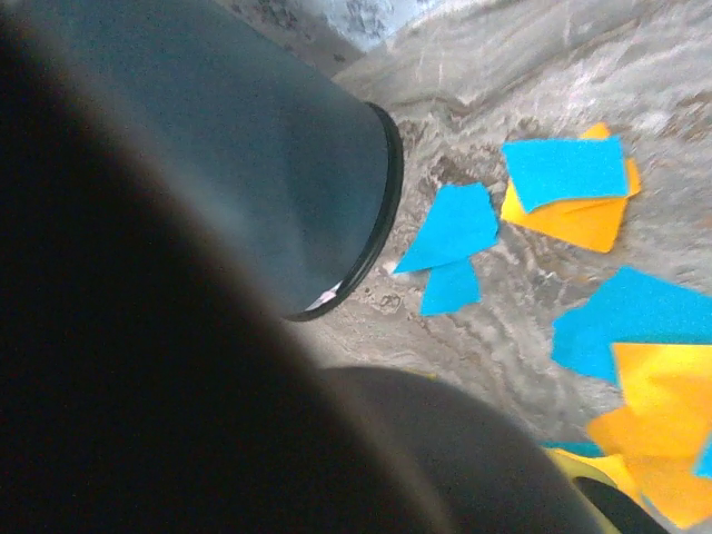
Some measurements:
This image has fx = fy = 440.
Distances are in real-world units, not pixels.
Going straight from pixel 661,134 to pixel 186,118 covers 26.5 centimeters.
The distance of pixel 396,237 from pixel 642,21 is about 20.7 centimeters.
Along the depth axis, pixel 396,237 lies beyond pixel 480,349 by 8.3 centimeters.
